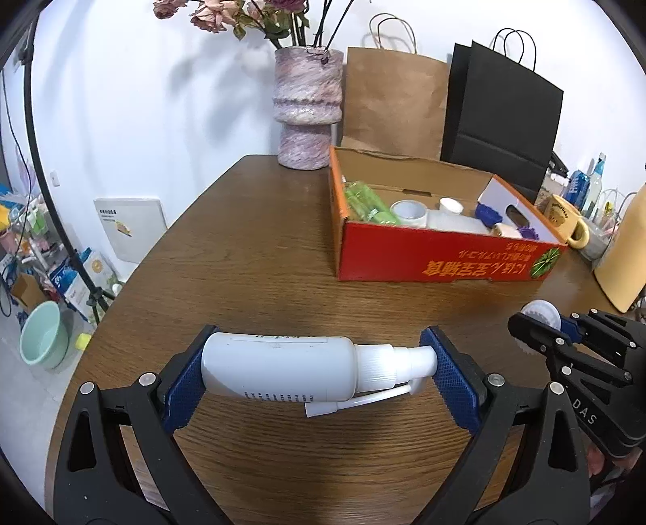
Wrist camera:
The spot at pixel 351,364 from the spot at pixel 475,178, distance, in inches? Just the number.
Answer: 17.6
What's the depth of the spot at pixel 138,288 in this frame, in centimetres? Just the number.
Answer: 20.9
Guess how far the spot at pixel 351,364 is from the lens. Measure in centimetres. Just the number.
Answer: 8.2
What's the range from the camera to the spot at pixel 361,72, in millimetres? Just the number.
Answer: 371
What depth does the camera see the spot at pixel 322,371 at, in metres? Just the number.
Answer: 0.081
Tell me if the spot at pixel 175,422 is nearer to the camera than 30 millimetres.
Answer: Nope
